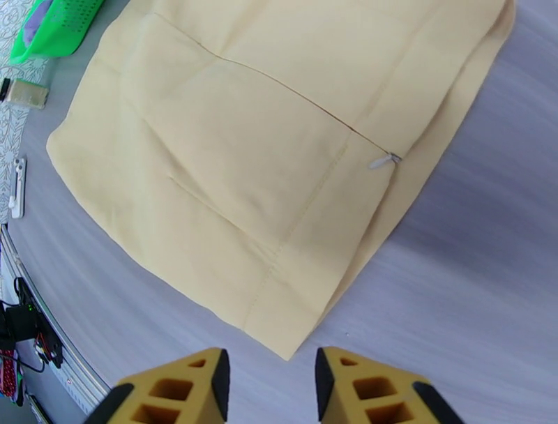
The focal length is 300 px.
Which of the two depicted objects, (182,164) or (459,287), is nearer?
(459,287)

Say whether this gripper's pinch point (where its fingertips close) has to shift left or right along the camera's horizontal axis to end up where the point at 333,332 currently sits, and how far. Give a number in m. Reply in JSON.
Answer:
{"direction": "right", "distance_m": 0.034}

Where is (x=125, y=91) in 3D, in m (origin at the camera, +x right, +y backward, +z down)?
(-0.157, -0.252, -0.128)

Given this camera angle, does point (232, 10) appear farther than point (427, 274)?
Yes

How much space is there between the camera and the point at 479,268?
0.143 metres

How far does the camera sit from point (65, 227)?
29.5cm

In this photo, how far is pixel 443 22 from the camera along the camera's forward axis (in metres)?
0.146

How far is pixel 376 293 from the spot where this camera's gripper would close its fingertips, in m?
0.096

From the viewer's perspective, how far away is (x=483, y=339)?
13.9cm

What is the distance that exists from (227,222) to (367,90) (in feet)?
0.429

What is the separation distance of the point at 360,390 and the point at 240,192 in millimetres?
154

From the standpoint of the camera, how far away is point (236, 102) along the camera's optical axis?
20.4cm

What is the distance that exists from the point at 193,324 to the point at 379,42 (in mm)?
252

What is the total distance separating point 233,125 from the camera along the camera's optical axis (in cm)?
20.4

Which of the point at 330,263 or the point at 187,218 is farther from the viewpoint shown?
the point at 187,218

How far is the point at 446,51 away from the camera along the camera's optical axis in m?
0.148

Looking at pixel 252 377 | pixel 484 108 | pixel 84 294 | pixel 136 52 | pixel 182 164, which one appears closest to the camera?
pixel 484 108

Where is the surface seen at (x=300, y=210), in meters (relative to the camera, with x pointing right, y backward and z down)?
(0.015, -0.186, -0.003)

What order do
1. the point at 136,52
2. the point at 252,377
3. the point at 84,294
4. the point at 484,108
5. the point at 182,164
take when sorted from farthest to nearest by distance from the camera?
the point at 84,294 > the point at 136,52 > the point at 182,164 > the point at 252,377 > the point at 484,108

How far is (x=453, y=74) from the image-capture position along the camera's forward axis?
0.147 metres

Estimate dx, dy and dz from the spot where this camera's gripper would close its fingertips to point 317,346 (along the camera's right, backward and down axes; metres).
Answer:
(0.024, -0.090, 0.038)

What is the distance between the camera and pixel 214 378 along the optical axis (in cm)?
6.9

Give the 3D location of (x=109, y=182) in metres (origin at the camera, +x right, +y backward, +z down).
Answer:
(-0.167, -0.257, -0.033)

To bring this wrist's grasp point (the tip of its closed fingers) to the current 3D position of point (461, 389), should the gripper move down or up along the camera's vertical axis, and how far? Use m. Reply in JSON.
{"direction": "down", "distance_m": 0.071}

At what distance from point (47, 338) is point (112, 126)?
358 mm

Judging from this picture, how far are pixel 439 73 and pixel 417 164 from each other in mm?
66

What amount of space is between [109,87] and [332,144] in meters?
0.263
